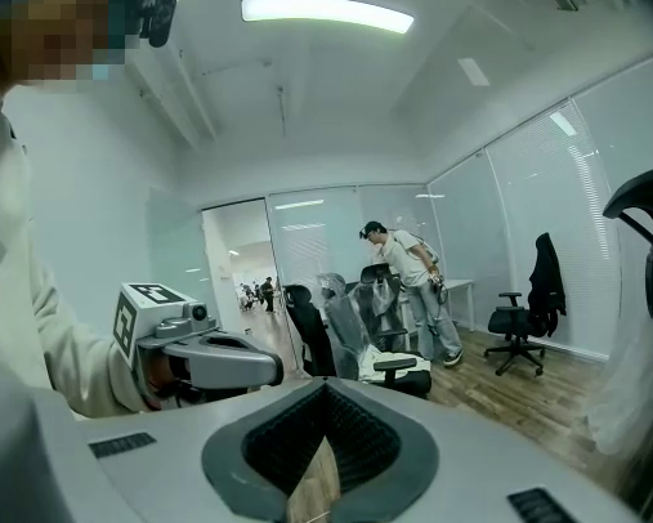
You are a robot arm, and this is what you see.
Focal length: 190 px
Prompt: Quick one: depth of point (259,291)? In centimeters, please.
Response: It's about 267.2 cm away.

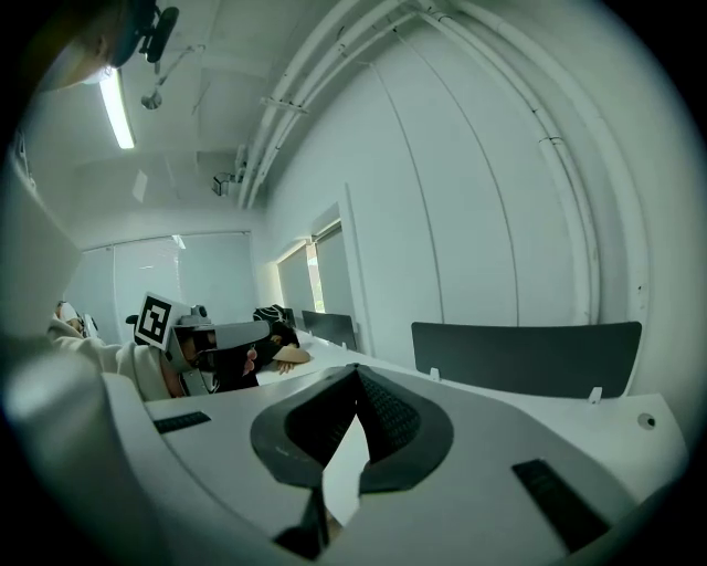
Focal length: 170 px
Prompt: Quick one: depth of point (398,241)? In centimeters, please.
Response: It's about 80.4 cm away.

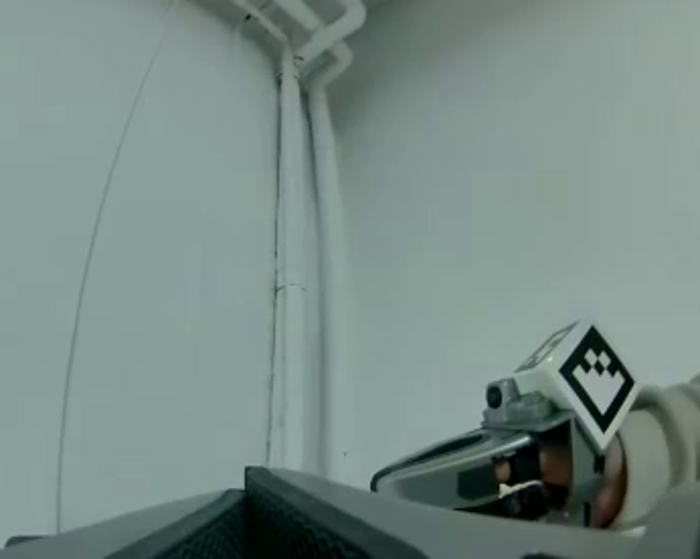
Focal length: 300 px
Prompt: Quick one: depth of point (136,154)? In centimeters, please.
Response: It's about 61.1 cm away.

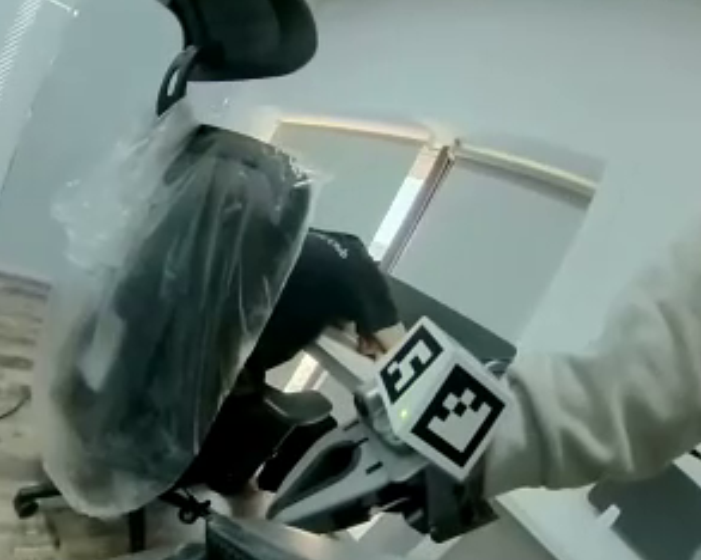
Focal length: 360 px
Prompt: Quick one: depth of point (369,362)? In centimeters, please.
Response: It's about 101.2 cm away.

